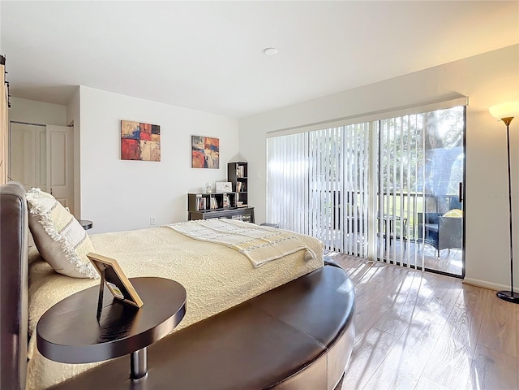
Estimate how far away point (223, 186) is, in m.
5.203
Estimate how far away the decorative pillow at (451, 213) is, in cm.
314.3
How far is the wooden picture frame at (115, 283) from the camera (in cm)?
86.5
